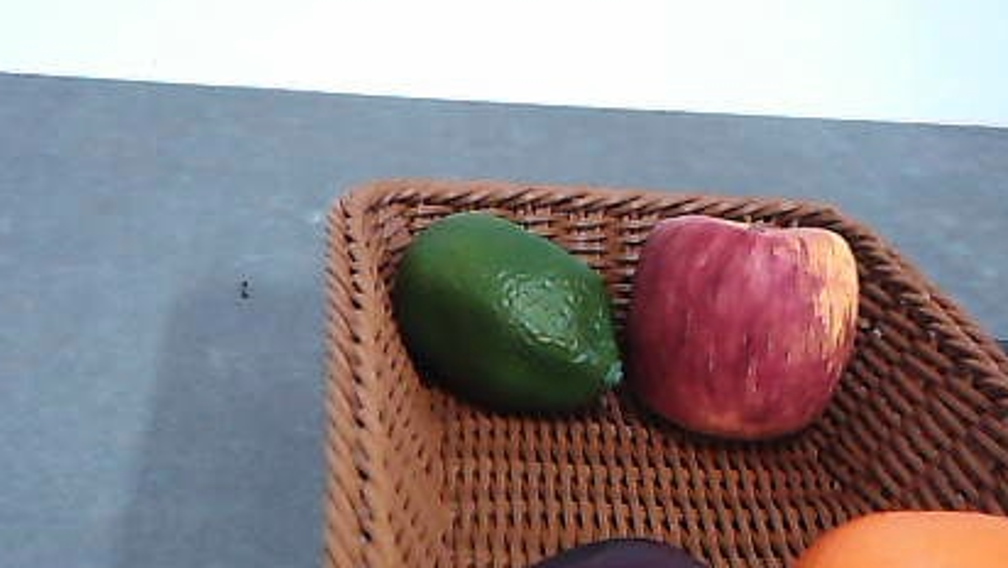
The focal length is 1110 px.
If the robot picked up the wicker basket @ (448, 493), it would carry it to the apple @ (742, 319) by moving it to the right in the frame.
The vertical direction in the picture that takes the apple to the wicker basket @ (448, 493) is down.
